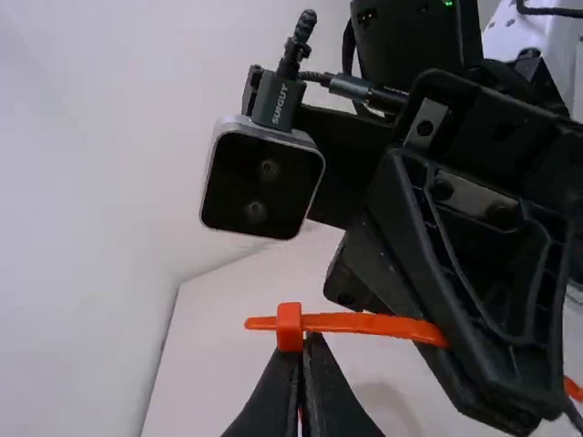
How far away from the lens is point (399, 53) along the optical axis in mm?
184

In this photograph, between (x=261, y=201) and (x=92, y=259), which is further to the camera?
(x=92, y=259)

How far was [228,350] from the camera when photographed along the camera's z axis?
2.175 feet

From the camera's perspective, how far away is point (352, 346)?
1.850ft

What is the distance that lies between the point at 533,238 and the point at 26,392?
55.5cm

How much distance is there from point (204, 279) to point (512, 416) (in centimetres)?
94.3

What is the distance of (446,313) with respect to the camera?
3.03 inches

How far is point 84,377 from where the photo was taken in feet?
1.718

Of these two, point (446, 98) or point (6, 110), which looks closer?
point (446, 98)

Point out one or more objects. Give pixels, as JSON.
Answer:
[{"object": "red cable tie", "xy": [351, 325]}]

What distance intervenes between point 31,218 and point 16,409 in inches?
11.20

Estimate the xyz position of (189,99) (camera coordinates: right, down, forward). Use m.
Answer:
(-0.251, -0.278, 0.806)

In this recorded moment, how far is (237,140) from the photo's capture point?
0.407 ft

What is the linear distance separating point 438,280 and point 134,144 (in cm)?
87.0

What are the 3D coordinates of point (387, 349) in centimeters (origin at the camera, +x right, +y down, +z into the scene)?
(13.3, 19.1, 53.3)

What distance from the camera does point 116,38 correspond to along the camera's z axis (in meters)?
0.736

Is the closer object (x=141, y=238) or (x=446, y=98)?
(x=446, y=98)

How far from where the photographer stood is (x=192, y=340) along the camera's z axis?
73.0 cm
